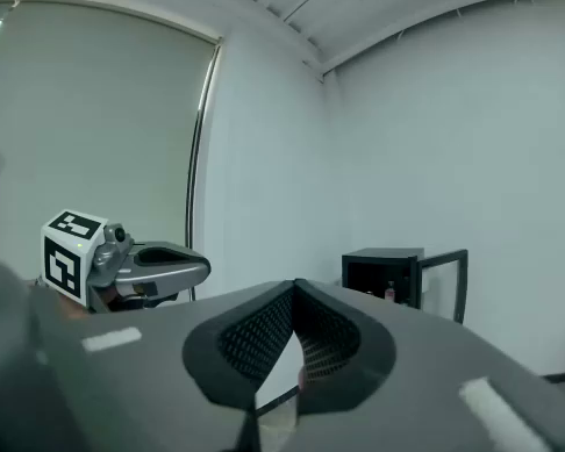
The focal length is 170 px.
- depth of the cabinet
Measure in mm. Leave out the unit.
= 983
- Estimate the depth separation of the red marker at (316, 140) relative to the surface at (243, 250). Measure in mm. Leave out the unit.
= not in frame
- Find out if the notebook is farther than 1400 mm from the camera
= no notebook in view
